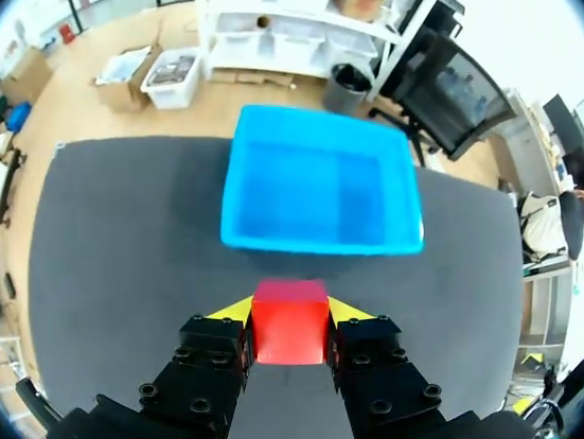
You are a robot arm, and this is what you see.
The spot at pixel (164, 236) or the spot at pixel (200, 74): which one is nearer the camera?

The spot at pixel (164, 236)

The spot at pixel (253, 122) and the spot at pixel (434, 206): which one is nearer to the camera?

The spot at pixel (253, 122)

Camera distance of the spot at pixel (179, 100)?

Roughly 105 centimetres

